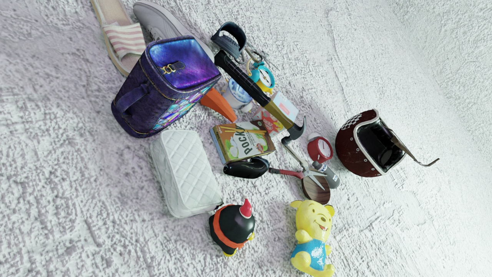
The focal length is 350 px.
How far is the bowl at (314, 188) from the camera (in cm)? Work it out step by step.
Edges: (302, 190), (330, 190)
Actual size across the view ≈ 8.6 cm
Apparent size = 330 - 302 = 28 px
Depth = focal length * actual size / apparent size = 350 * 8.6 / 28 = 107.5 cm
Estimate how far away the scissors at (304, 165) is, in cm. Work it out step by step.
Edges: (269, 170), (324, 188)
Actual size across the view ≈ 17.6 cm
Apparent size = sqrt((324 - 269)^2 + (188 - 170)^2) = 58 px
Depth = focal length * actual size / apparent size = 350 * 17.6 / 58 = 106.2 cm
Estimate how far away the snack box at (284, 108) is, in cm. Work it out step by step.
Edges: (253, 120), (282, 92)
Actual size across the view ≈ 12.0 cm
Apparent size = sqrt((282 - 253)^2 + (120 - 92)^2) = 40 px
Depth = focal length * actual size / apparent size = 350 * 12.0 / 40 = 105.0 cm
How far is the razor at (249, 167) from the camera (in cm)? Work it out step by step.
Edges: (224, 173), (269, 163)
Actual size across the view ≈ 12.2 cm
Apparent size = sqrt((269 - 224)^2 + (173 - 163)^2) = 46 px
Depth = focal length * actual size / apparent size = 350 * 12.2 / 46 = 92.8 cm
